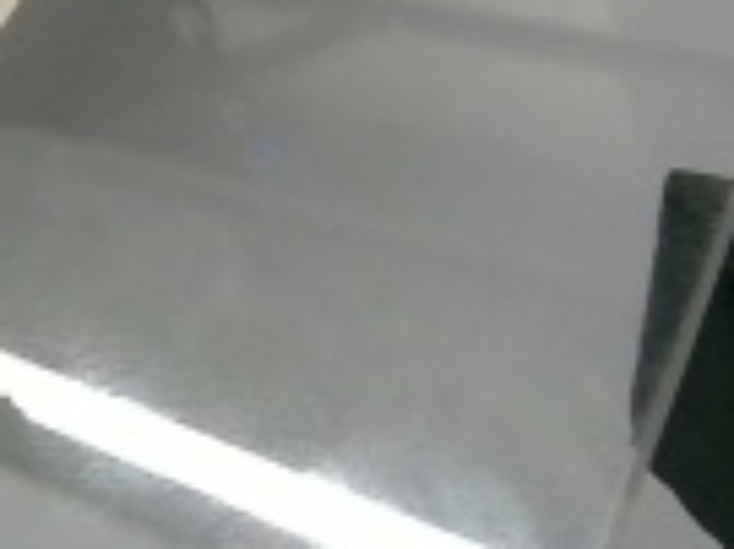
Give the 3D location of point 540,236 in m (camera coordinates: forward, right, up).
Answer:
(0.172, 0.023, 0.006)

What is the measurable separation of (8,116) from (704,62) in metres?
0.115

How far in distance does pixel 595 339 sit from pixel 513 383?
0.037 ft

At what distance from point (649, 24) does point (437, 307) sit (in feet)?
0.193

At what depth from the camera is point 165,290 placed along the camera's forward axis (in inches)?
7.00

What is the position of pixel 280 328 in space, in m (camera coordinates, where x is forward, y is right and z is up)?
(0.171, -0.013, -0.008)

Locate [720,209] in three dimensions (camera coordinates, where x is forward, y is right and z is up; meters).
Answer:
(0.096, 0.026, 0.005)

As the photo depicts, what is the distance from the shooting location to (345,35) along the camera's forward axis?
201 millimetres

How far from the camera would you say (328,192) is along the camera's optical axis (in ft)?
0.600

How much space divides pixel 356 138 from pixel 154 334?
44 mm

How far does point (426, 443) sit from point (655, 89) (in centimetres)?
6.8

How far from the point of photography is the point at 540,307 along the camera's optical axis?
0.536 feet

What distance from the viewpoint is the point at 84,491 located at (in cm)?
16.2

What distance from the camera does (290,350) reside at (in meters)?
0.169

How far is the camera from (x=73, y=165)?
195mm

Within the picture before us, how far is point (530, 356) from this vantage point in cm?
15.7

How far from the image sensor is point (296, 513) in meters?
0.148
